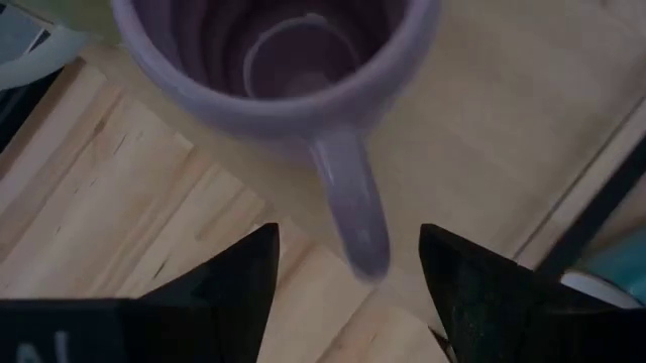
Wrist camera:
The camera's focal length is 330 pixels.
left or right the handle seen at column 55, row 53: Left
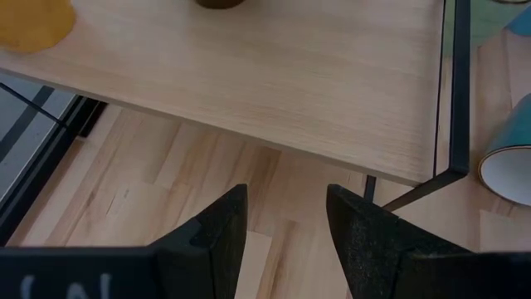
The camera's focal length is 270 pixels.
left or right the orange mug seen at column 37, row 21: Left
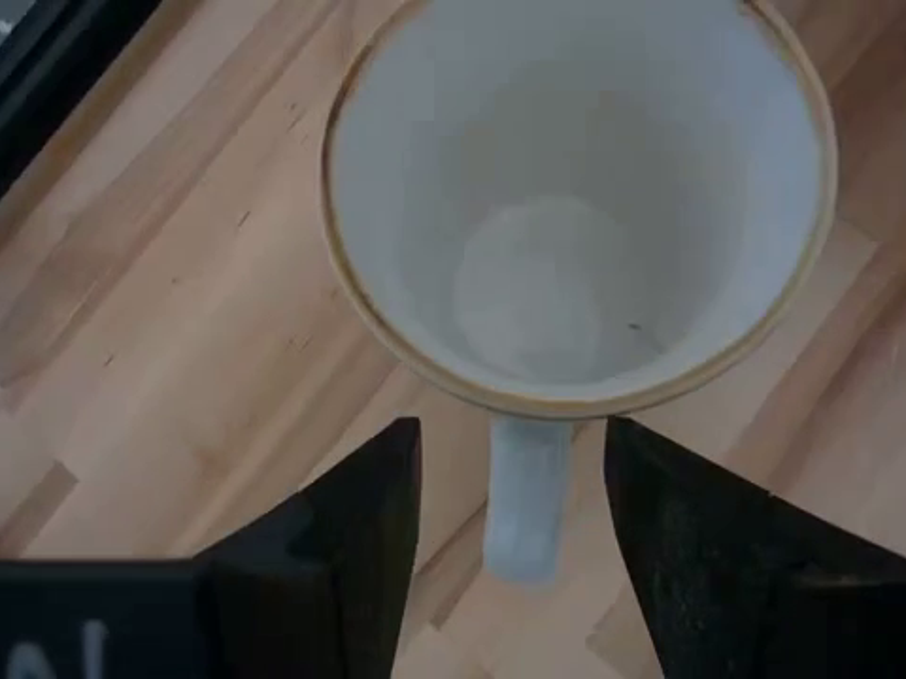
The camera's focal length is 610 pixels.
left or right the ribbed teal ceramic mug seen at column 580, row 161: Right
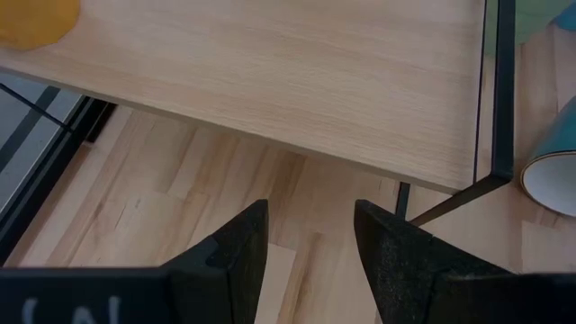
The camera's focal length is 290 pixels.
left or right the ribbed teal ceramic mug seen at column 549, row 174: Right
